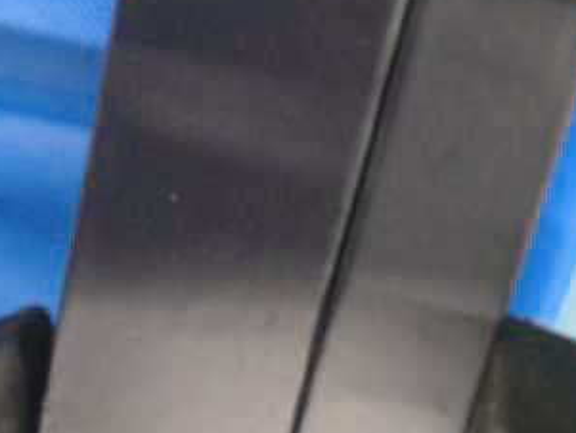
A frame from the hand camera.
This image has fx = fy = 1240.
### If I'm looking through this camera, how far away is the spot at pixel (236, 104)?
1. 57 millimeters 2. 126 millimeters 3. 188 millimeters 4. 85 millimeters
2. 126 millimeters

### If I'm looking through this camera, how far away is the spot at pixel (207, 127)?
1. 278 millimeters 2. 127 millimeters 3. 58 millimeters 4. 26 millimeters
2. 127 millimeters

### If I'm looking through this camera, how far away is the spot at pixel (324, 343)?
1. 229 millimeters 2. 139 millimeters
2. 139 millimeters

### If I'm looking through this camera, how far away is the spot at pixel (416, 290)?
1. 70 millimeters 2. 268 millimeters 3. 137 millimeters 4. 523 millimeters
3. 137 millimeters

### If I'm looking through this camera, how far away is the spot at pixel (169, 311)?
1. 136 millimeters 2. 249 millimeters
1. 136 millimeters

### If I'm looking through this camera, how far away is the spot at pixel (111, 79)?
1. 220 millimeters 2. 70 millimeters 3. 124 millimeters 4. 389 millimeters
3. 124 millimeters

